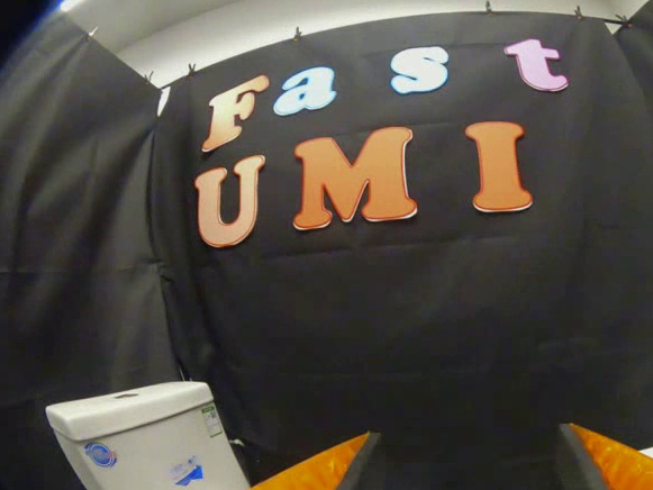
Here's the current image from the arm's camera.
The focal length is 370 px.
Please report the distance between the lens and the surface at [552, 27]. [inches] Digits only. 41.4
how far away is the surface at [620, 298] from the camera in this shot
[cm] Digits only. 80.4
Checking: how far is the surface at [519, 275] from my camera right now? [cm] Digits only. 95.0
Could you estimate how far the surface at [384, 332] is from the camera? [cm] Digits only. 108.3
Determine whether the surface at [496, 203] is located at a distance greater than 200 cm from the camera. nope
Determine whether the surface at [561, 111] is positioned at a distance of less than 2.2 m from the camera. yep
